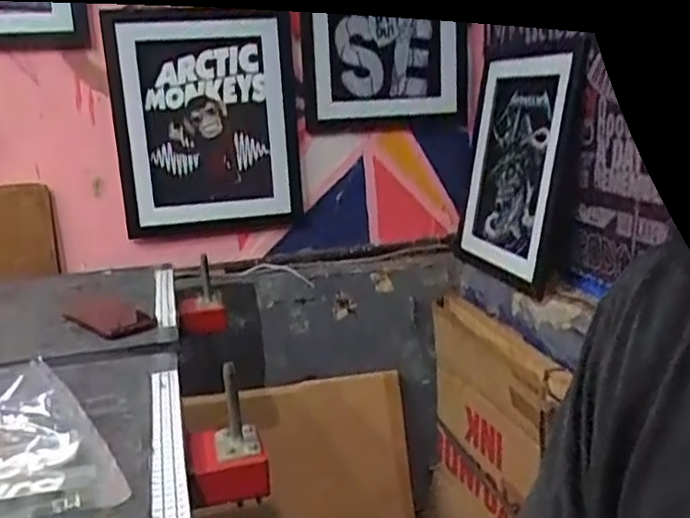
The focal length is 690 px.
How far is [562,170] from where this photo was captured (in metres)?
1.43

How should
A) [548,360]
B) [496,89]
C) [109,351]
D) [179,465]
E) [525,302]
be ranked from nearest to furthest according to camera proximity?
[179,465]
[109,351]
[548,360]
[525,302]
[496,89]

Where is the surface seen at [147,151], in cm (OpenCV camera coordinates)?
(-47.7, -25.9, 167.7)

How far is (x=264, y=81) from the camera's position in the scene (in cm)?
171.0

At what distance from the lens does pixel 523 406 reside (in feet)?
5.04

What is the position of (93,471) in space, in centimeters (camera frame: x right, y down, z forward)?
(-21.3, 18.0, 58.7)

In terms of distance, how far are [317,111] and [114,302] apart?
80.2 cm

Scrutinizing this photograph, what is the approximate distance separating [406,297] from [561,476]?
1425 millimetres

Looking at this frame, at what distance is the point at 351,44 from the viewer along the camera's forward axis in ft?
5.59

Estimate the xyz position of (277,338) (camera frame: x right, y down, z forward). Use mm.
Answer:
(-166, 197, 1715)

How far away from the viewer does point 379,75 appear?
5.723ft

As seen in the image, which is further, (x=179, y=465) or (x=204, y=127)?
(x=204, y=127)

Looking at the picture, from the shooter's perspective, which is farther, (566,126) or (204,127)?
(204,127)

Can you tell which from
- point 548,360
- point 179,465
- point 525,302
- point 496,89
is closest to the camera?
point 179,465

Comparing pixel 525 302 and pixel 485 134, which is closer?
pixel 525 302

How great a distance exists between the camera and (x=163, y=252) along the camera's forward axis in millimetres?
1745

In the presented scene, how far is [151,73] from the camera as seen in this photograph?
161.1 cm

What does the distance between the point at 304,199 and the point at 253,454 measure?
1224 millimetres

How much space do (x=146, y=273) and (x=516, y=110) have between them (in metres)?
0.90

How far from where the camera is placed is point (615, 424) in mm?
278

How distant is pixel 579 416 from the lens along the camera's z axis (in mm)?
310

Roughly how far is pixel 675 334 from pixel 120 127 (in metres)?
1.58

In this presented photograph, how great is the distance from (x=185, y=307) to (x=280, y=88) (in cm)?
81.0
